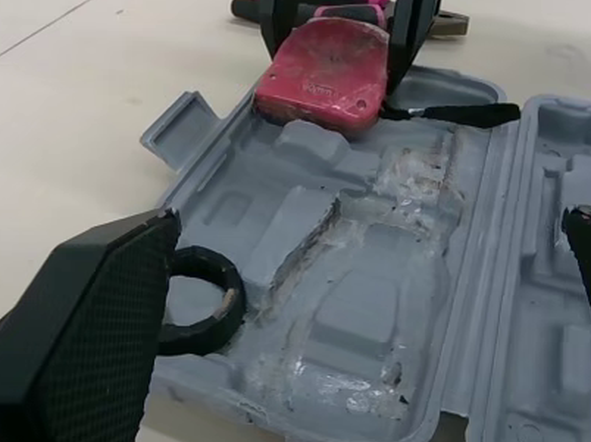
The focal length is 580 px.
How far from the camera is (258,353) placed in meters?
0.194

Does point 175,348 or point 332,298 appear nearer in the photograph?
point 175,348

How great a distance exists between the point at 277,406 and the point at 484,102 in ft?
0.595

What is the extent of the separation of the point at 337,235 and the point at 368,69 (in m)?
0.090

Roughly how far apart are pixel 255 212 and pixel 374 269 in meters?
0.054

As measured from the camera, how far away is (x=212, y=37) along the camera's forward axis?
368 millimetres

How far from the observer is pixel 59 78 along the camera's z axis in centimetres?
33.5

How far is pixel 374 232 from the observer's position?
0.231 metres

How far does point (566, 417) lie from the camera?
17.3cm

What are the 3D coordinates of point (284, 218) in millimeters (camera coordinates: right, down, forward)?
(-5, -1, 229)

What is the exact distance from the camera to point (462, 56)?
345 mm

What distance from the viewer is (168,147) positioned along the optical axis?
24.1 cm

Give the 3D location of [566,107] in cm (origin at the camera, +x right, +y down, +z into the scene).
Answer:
(12.9, -5.4, 26.7)

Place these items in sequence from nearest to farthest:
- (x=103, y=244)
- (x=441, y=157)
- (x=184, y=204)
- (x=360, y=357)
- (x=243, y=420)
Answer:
(x=103, y=244) → (x=243, y=420) → (x=360, y=357) → (x=184, y=204) → (x=441, y=157)

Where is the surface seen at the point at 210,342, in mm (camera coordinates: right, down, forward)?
(-27, 39, 191)

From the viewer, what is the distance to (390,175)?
0.835ft

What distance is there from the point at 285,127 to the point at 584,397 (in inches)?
6.34

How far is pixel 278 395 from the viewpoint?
0.184m

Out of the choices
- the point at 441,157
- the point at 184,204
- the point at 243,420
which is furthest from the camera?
the point at 441,157

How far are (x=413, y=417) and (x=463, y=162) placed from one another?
0.405ft

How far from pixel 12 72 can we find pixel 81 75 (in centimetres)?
4.2

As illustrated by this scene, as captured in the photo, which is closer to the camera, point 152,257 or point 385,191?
point 152,257
